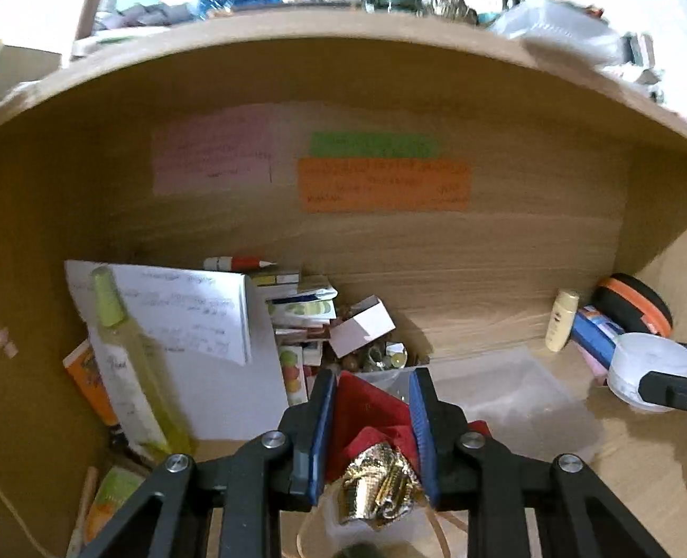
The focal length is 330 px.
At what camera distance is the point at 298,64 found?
17.6cm

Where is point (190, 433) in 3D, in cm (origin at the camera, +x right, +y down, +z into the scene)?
(-17.9, 17.2, 31.2)

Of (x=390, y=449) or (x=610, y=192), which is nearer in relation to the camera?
(x=390, y=449)

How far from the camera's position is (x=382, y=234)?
1.262 ft

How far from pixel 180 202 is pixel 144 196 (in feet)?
0.173

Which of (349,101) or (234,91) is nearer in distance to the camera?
(234,91)

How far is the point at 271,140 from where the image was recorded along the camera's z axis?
33.0 cm

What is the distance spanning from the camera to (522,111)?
0.314 meters

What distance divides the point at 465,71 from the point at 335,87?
15.1 centimetres

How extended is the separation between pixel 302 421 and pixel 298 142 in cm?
31.5

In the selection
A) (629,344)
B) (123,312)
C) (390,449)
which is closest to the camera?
(390,449)

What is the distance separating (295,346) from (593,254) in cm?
48.4

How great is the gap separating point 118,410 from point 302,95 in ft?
1.277

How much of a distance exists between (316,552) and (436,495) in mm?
228

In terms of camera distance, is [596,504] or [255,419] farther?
[255,419]

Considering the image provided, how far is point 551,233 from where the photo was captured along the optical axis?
1.319 feet

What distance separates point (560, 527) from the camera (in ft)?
0.139

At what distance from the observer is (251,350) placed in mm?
277

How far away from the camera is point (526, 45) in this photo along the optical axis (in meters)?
0.119

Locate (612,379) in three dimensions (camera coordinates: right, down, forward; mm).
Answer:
(177, 65, 153)

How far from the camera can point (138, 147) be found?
0.308 meters

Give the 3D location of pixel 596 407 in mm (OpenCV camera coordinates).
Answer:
(332, 168, 307)

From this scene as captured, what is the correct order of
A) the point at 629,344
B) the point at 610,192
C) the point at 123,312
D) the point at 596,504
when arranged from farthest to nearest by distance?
the point at 610,192 > the point at 123,312 > the point at 629,344 > the point at 596,504
